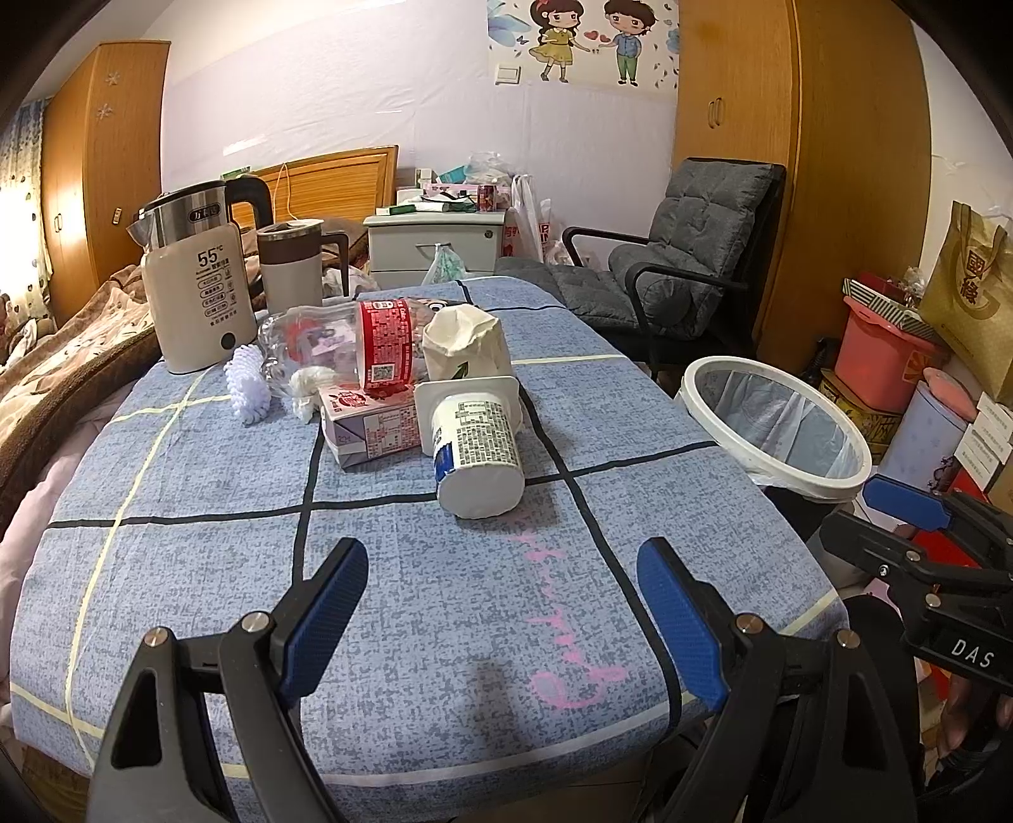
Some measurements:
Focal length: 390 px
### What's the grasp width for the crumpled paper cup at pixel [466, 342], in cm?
5.2

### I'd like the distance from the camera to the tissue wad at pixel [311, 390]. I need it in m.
0.270

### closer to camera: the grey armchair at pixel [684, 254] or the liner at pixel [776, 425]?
liner

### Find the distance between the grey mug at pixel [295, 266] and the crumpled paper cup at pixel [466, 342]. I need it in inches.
12.6

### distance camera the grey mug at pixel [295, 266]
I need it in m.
0.391

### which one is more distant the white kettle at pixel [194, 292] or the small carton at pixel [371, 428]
white kettle

